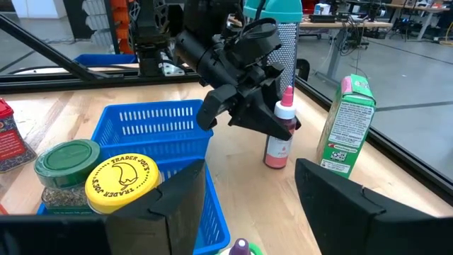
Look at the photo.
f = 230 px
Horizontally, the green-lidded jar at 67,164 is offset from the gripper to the left.
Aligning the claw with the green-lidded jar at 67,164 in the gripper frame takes 130 mm left and 27 mm down.
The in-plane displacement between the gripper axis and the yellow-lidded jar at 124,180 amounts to 82 mm left and 32 mm down.
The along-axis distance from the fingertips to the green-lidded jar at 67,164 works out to 53 mm.
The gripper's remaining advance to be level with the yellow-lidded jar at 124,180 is 40 mm.
